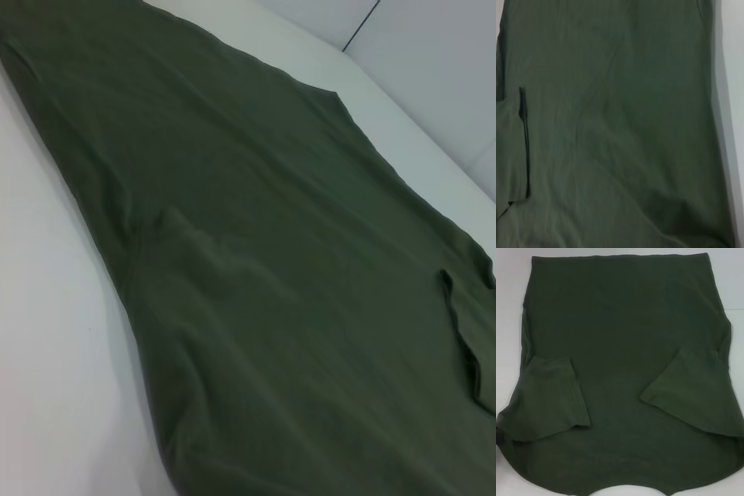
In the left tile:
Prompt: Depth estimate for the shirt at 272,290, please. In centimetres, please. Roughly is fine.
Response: 37 centimetres.

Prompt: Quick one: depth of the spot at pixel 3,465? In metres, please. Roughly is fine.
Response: Maybe 0.20 metres.

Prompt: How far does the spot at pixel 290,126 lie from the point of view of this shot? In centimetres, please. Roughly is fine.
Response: It's roughly 66 centimetres from the lens.

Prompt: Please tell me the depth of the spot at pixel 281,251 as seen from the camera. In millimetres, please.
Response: Depth: 422 millimetres.

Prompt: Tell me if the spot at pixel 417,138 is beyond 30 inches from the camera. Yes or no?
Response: yes

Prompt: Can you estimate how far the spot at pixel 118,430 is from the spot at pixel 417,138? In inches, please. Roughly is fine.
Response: That's roughly 36 inches.

